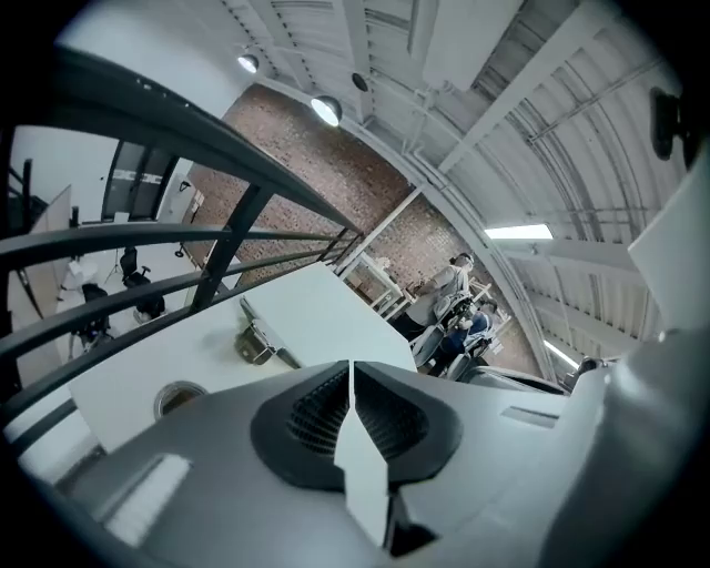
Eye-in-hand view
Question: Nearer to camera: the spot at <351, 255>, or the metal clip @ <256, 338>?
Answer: metal clip @ <256, 338>

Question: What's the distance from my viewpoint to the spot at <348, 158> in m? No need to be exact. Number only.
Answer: 2.9

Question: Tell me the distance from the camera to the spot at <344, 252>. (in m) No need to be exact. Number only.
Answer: 3.1

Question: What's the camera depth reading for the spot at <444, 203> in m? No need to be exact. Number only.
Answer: 2.8

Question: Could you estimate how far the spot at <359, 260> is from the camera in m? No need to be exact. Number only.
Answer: 2.2

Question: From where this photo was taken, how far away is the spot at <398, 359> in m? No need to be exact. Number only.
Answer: 0.6

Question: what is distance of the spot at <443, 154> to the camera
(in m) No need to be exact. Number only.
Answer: 2.2

